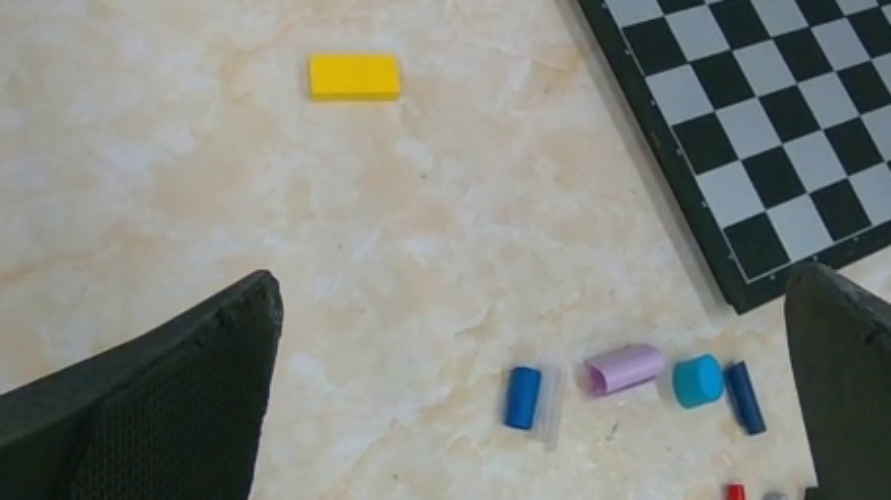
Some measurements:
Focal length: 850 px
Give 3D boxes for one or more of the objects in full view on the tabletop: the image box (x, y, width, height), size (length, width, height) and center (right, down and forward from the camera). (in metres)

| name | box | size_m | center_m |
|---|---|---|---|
| blue cap | [672, 355, 51, 53] | [0.024, 0.015, 0.029] | [0.138, 0.075, 0.471] |

